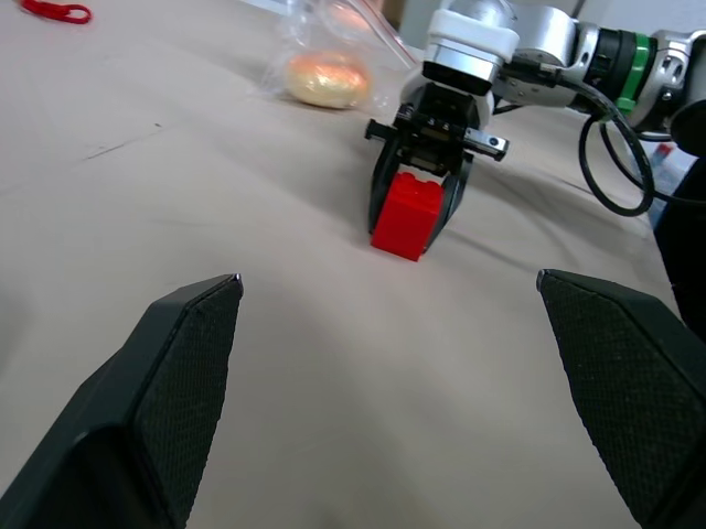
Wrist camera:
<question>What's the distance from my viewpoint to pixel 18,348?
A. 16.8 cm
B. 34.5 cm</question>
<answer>A. 16.8 cm</answer>
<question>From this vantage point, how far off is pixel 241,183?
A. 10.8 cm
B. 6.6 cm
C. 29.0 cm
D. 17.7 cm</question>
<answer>C. 29.0 cm</answer>
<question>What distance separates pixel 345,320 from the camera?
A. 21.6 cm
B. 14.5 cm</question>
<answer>A. 21.6 cm</answer>
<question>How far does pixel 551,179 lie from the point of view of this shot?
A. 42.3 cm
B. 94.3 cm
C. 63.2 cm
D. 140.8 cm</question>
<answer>A. 42.3 cm</answer>
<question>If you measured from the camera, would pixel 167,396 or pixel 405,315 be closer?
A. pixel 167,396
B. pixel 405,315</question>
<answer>A. pixel 167,396</answer>
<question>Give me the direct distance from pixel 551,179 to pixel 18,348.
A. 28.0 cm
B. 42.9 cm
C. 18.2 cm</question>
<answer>B. 42.9 cm</answer>
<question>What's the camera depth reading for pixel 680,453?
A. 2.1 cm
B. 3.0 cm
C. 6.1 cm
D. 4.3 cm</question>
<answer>C. 6.1 cm</answer>
